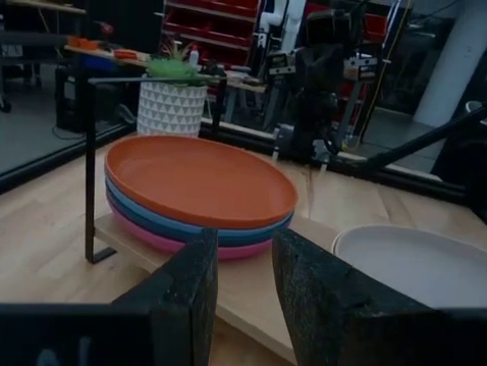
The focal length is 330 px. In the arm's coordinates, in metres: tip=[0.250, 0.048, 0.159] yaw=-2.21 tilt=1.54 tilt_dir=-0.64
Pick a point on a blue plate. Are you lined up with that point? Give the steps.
Blue plate: pixel (173, 229)
Going straight down, the gripper lands: below the picture
Gap right in the picture ≈ -0.035 m
Gap up in the picture ≈ 0.139 m
Picture right, in the arm's axes = (cos(yaw), sin(yaw)) = (cos(-2.21), sin(-2.21)) = (-0.597, -0.803)
Picture up, in the arm's axes = (-sin(yaw), cos(yaw)) = (0.803, -0.597)
Move = gap right × picture right + gap up × picture up = -0.035 × (-0.597, -0.803) + 0.139 × (0.803, -0.597) = (0.133, -0.055) m
New position = tip + move = (0.250, 0.048) + (0.133, -0.055) = (0.383, -0.007) m
Distance to move = √(0.133² + (-0.055)²) = 0.144 m
Lined up (within 0.02 m)? 0.144 ≥ 0.02, so no
